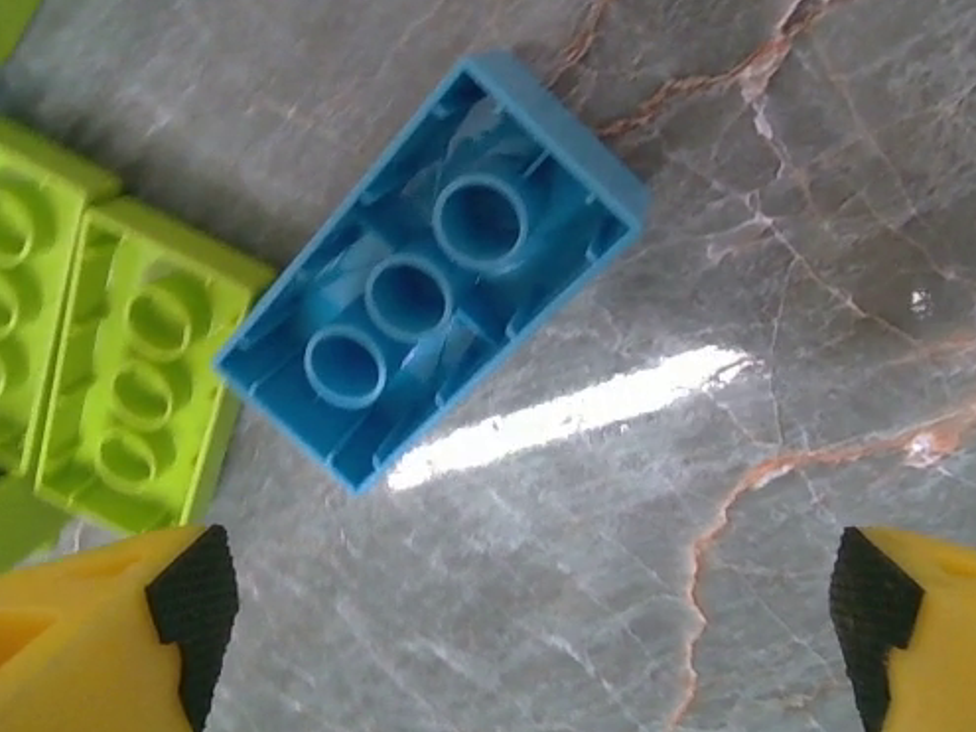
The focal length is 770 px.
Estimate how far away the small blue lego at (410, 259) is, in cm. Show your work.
Physical size ≈ 3.1 cm
Endpoints: (349, 198), (505, 354)
Size in pixels = √((505 - 349)² + (354 - 198)²) = 221 px
Depth = focal length × physical size / size in pixels = 770 × 3.1 / 221 = 10.8 cm
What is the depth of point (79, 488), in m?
0.151
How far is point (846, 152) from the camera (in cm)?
11.2
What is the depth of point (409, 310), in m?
0.113
